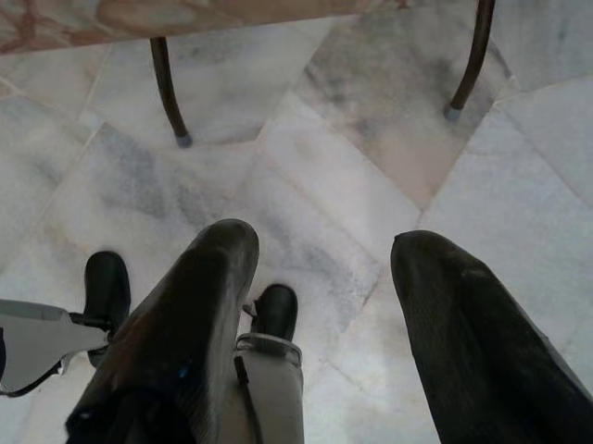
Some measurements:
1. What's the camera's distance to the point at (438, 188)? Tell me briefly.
Along the camera's viewing axis, the point at (438, 188) is 65.2 centimetres out.
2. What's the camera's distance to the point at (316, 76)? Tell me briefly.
Along the camera's viewing axis, the point at (316, 76) is 66.5 centimetres out.
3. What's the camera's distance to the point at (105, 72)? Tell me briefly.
Along the camera's viewing axis, the point at (105, 72) is 66.5 centimetres out.
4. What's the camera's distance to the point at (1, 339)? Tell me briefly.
Along the camera's viewing axis, the point at (1, 339) is 36.5 centimetres out.
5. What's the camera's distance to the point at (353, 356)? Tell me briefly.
Along the camera's viewing axis, the point at (353, 356) is 63.6 centimetres out.
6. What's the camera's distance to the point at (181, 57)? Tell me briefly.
Along the camera's viewing axis, the point at (181, 57) is 66.6 centimetres out.
